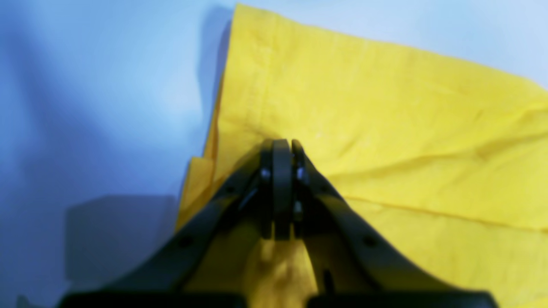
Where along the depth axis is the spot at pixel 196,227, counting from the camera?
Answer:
Roughly 6.7 centimetres.
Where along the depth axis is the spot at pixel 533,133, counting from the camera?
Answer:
Approximately 14.6 centimetres.
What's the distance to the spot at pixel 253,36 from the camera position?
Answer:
Roughly 12.5 centimetres from the viewpoint.
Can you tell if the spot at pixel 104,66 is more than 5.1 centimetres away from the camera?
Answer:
Yes.
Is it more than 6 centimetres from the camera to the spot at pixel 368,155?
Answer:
Yes.
